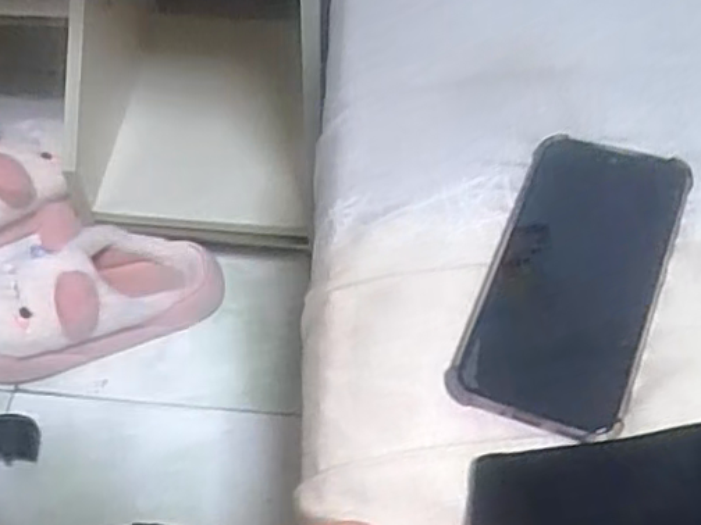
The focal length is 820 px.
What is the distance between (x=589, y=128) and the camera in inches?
17.48

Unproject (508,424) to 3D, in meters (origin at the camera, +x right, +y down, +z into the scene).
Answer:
(0.071, 0.073, 0.374)

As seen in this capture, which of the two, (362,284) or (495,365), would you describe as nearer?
(495,365)

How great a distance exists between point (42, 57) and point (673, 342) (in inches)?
34.07

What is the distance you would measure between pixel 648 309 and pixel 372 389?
0.135 meters

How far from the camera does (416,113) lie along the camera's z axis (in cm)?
47.2

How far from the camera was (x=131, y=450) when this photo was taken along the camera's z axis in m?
0.834

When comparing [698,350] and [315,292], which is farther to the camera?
[315,292]

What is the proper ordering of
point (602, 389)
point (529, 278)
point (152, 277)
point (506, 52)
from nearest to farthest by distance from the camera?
1. point (602, 389)
2. point (529, 278)
3. point (506, 52)
4. point (152, 277)

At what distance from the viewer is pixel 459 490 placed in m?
0.361

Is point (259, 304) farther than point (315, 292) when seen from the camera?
Yes

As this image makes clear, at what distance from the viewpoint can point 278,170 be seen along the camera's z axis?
940 mm

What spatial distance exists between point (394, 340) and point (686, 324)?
136 millimetres

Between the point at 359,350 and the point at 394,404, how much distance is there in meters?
0.036

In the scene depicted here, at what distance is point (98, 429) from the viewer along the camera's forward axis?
847 millimetres

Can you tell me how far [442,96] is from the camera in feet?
1.548

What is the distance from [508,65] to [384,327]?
172 mm

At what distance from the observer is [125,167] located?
35.96 inches

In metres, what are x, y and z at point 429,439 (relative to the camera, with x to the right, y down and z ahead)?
(0.036, 0.081, 0.378)

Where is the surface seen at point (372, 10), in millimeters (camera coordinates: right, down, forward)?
(14, -163, 529)

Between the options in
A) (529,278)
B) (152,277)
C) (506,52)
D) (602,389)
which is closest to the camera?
(602,389)

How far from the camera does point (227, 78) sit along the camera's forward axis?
996mm
